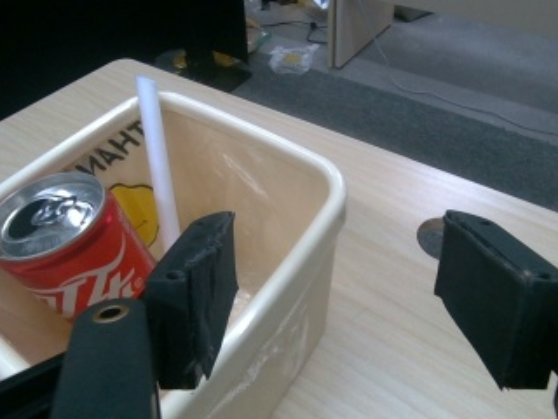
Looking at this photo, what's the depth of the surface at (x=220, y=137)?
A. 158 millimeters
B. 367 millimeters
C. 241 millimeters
C
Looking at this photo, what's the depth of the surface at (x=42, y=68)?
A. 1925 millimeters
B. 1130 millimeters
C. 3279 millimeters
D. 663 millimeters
B
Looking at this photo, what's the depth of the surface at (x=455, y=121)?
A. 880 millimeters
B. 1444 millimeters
B
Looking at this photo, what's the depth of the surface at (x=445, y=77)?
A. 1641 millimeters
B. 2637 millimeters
A
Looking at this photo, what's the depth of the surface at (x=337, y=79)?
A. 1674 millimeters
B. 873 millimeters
A
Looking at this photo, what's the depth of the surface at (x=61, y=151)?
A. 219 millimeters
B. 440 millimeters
A
